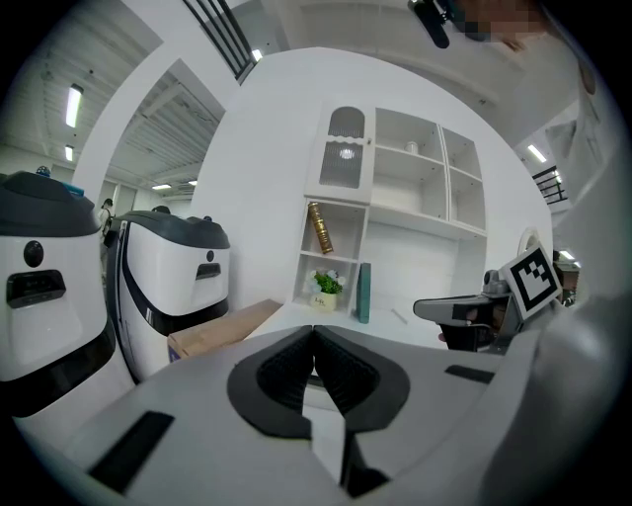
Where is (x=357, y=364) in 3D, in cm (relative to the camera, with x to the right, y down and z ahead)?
(2.2, 5.6, 6.3)

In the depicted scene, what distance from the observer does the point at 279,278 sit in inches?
35.85

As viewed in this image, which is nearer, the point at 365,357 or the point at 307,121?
the point at 365,357

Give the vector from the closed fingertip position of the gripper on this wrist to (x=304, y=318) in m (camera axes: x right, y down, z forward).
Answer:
(-0.043, 0.197, 0.435)

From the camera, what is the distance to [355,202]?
24.23 inches

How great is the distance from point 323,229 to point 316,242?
8.4 centimetres

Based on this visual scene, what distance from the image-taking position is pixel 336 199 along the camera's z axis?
63.0 centimetres

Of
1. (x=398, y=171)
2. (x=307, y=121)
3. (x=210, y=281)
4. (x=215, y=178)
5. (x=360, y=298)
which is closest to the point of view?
(x=360, y=298)

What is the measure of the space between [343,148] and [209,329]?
949 mm

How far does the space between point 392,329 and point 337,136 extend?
93.2 centimetres

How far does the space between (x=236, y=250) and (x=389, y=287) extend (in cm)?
102.2

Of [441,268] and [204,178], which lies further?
[204,178]

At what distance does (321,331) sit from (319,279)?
21.34 inches

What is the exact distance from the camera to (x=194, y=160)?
2.449 meters

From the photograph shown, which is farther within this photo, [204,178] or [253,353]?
[204,178]

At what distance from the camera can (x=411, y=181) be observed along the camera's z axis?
0.797 meters

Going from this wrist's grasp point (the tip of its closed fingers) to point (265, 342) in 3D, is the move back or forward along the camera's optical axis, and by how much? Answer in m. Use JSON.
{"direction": "back", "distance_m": 0.031}

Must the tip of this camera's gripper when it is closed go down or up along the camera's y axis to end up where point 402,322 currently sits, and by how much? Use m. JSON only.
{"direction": "down", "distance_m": 0.278}

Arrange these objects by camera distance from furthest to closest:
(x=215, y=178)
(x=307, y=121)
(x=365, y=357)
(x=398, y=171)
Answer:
(x=215, y=178), (x=307, y=121), (x=398, y=171), (x=365, y=357)

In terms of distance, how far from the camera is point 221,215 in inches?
39.91

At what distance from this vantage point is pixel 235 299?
3.175 feet

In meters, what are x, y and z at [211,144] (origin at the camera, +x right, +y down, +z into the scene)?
(-0.992, -1.062, 1.092)

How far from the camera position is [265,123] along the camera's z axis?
3.213ft

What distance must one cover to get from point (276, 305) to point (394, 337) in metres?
0.615

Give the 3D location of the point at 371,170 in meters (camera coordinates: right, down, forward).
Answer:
(0.263, -0.377, 0.600)

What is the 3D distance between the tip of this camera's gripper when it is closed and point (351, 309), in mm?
566

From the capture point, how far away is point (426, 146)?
713 millimetres
